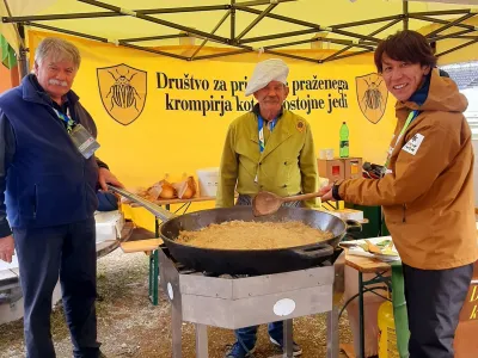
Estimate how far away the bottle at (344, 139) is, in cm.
348.0
